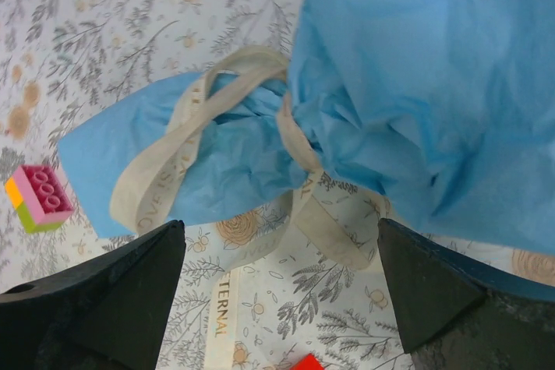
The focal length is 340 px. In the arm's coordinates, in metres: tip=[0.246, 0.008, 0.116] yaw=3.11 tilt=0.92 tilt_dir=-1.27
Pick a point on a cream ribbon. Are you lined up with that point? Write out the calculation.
Cream ribbon: at (150, 179)
Going straight down, the gripper lands at: (342, 208)
Gap right in the picture ≈ -0.085 m
Gap up in the picture ≈ 0.022 m
Picture right, in the arm's axes = (cos(yaw), sin(yaw)) = (cos(3.11), sin(3.11)) = (-1.000, 0.032)
Picture up, in the arm's axes = (-sin(yaw), cos(yaw)) = (-0.032, -1.000)
Move = gap right × picture right + gap up × picture up = -0.085 × (-1.000, 0.032) + 0.022 × (-0.032, -1.000) = (0.084, -0.025) m
New position = tip + move = (0.246, 0.008) + (0.084, -0.025) = (0.330, -0.017) m
Distance to move = √(0.084² + (-0.025)²) = 0.088 m
Lined up (within 0.02 m)? 0.088 ≥ 0.02, so no
